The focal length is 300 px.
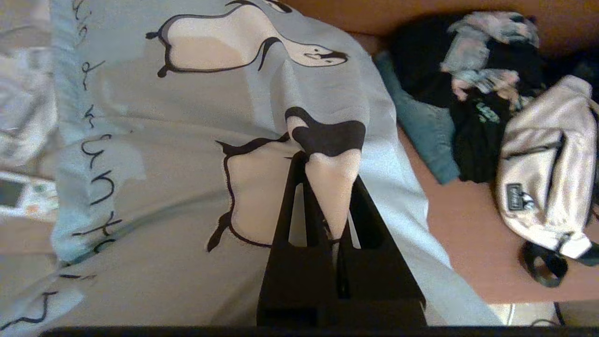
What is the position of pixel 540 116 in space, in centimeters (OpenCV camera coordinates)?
(40.9, -8.9, 49.6)

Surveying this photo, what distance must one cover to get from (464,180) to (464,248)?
0.13m

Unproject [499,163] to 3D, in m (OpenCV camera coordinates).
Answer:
(0.364, -0.011, 0.536)

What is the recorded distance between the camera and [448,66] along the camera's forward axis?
491 millimetres

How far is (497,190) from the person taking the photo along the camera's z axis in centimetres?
55.3

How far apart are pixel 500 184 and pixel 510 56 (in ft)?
0.73

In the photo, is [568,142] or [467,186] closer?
[568,142]

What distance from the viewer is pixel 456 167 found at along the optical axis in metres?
0.54

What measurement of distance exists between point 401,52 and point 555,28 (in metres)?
0.26

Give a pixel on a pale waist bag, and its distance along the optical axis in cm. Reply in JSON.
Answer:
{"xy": [548, 164], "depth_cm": 48.3}

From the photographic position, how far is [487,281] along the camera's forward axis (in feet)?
1.80

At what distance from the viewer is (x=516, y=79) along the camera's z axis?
1.663 feet

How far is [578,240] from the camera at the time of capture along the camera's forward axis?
0.55 m

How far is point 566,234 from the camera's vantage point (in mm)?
545

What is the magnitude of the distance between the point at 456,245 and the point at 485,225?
0.241 ft

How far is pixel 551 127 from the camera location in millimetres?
485

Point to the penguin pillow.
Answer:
(187, 140)

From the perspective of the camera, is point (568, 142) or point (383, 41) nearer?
point (568, 142)
